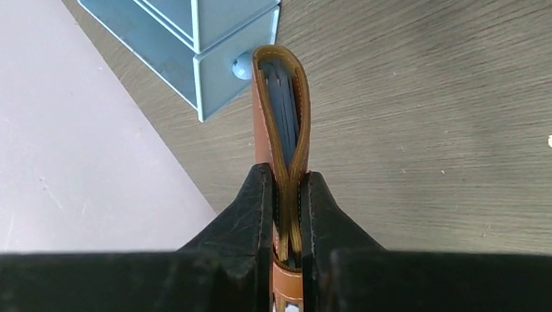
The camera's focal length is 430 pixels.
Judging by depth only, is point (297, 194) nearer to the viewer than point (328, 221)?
nope
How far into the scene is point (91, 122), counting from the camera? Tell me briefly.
About 71.7 centimetres.
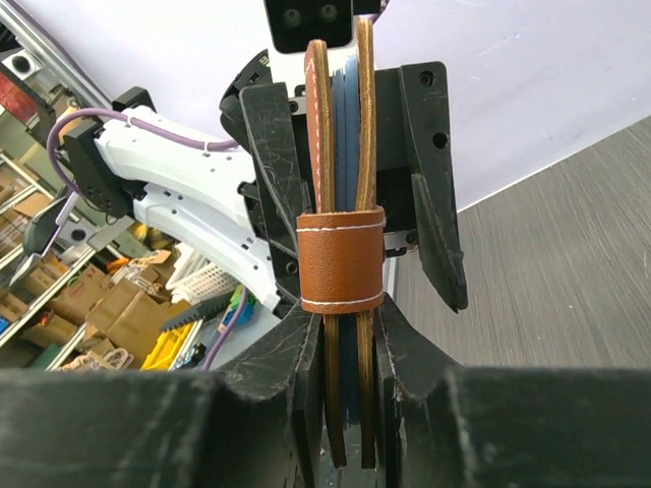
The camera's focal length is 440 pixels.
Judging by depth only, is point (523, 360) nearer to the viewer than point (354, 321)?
nope
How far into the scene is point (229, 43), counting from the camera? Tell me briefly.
About 65.4 centimetres.
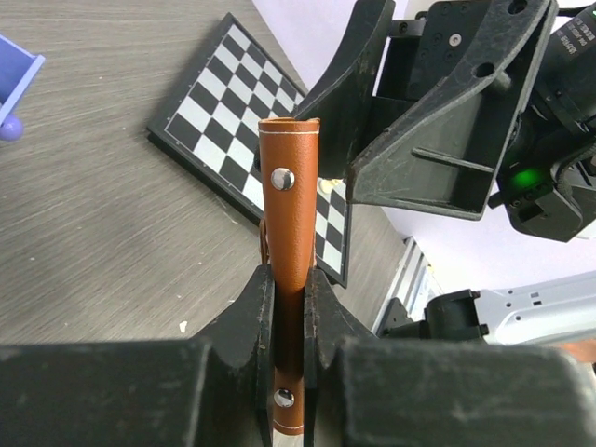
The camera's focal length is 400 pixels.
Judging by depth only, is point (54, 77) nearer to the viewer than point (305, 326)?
nope
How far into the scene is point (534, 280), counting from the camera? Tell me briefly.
About 76.7 centimetres.
